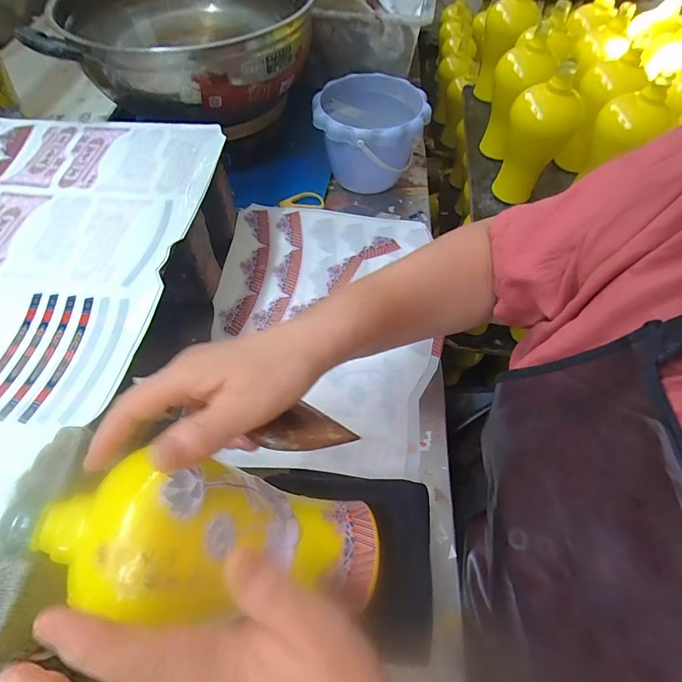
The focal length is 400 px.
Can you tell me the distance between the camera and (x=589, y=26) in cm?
76.1

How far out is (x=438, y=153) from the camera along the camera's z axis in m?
1.24

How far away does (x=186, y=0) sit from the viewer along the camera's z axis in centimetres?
62.4

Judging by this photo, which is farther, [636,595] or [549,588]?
[549,588]

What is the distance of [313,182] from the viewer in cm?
63.1

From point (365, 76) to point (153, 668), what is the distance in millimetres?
667

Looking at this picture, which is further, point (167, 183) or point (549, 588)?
point (167, 183)

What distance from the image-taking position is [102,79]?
476 mm

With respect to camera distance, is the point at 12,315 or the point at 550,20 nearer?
the point at 12,315

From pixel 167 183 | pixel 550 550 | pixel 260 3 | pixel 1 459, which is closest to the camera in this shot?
pixel 550 550

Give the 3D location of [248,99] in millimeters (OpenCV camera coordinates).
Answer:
(-115, -299, 490)

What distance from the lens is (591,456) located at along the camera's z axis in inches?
8.42

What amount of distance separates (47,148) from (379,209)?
0.41m

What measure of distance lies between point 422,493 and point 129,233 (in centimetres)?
35.3

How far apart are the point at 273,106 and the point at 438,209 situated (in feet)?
2.72

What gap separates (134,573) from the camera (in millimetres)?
187

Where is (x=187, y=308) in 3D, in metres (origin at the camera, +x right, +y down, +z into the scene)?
(-0.183, -0.038, 0.469)

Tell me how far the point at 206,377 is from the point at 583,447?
0.21 meters

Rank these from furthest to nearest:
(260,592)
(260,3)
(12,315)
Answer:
1. (260,3)
2. (12,315)
3. (260,592)

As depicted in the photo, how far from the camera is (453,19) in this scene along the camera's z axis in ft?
5.00

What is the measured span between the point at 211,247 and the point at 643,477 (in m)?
0.43

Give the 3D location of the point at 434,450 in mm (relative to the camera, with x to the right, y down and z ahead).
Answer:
(94, 110, 396)

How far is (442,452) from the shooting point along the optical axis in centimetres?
39.6
